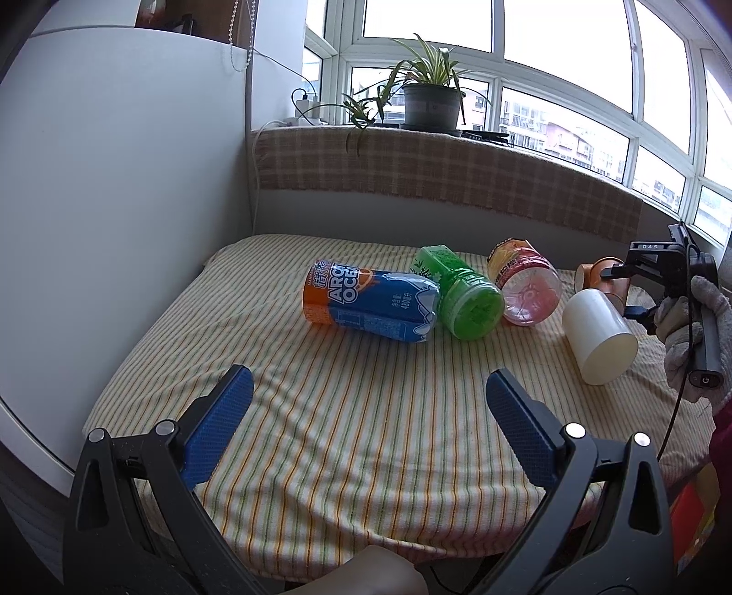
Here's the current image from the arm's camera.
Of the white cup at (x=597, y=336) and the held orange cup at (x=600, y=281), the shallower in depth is the white cup.
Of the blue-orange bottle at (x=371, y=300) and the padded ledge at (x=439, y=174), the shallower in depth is the blue-orange bottle.
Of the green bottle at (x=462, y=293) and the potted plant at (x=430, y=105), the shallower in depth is the green bottle.
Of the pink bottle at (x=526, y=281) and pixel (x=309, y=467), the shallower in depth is pixel (x=309, y=467).
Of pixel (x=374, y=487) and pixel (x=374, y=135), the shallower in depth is pixel (x=374, y=487).
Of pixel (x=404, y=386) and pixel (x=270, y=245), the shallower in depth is pixel (x=404, y=386).
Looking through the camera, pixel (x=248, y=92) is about 44.3 centimeters away.
